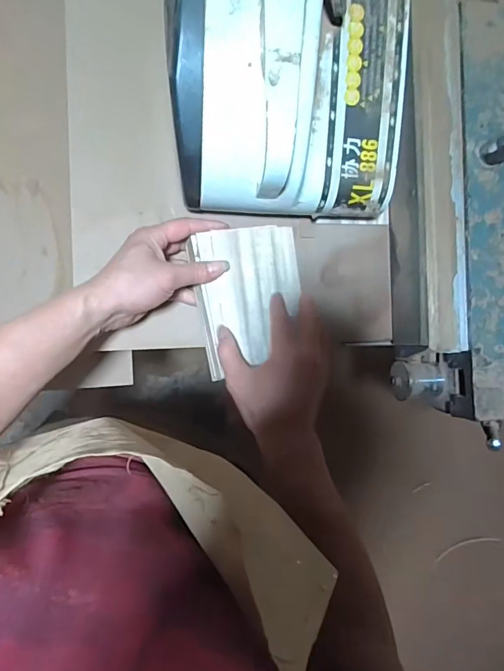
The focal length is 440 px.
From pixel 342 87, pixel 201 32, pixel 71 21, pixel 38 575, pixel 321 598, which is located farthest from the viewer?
pixel 71 21

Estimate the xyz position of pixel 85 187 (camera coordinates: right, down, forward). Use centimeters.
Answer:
(-19.5, -17.4, 51.5)

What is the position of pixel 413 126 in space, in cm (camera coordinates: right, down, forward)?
(18.8, -24.4, 51.2)

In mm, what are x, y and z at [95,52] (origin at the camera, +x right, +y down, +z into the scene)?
(-187, -338, 526)

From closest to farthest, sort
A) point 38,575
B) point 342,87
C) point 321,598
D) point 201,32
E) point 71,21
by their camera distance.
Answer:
point 38,575 → point 321,598 → point 201,32 → point 342,87 → point 71,21

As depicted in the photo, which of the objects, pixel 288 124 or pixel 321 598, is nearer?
pixel 321 598

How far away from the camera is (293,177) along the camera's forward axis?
44.9 centimetres

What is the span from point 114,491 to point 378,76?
470 mm

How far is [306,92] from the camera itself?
0.410 metres

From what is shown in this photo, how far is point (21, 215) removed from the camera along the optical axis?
0.633 m

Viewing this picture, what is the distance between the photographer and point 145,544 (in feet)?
0.870

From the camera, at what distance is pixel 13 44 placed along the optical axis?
644 mm

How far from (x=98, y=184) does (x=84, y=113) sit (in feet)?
0.275

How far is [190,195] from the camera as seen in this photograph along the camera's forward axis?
46.3 cm

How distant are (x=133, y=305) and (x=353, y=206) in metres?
0.267

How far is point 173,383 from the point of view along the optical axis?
1.390 metres

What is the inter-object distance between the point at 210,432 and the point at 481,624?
135.9 cm

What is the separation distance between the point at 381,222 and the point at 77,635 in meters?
0.532

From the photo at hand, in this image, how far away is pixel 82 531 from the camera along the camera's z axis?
0.251m

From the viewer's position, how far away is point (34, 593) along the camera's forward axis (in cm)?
19.3

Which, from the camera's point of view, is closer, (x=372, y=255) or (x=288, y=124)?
(x=288, y=124)

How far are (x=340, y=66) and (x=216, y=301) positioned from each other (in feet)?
0.901

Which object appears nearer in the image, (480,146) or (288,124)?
(288,124)
